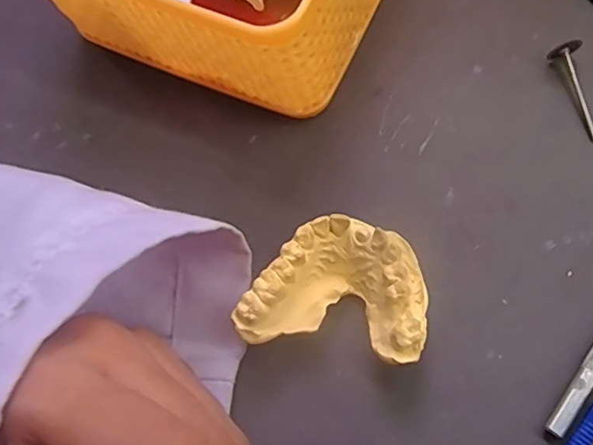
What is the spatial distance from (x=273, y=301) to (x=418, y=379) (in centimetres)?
6.5

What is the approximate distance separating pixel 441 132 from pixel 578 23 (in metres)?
0.084

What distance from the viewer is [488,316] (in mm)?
209

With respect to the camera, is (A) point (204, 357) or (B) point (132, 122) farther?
(B) point (132, 122)

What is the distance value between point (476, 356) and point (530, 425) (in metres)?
0.033

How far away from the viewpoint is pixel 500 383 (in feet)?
0.656

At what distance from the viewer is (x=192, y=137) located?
10.31 inches

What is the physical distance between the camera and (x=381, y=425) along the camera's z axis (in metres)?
0.206

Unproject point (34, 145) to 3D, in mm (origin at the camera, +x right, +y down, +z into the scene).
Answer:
(-115, -34, 277)

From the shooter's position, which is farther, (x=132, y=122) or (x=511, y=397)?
(x=132, y=122)

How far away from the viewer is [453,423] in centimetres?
20.0

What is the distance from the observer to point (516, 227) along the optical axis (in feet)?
0.710

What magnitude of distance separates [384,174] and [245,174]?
0.062 meters

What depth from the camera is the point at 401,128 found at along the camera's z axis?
0.789 feet

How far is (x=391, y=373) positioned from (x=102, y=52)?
201 mm

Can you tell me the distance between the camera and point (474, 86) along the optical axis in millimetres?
241

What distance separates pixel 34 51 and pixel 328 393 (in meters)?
0.214

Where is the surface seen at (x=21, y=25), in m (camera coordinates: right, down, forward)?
(-0.127, -0.093, 0.298)

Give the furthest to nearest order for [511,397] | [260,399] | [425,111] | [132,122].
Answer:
[132,122] > [425,111] > [260,399] > [511,397]

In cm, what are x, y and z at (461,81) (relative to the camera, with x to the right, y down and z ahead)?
(7.6, -6.5, 24.3)

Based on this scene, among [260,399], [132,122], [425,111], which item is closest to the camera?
[260,399]

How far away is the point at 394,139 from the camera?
0.787 feet

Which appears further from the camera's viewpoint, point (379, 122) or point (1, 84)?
point (1, 84)
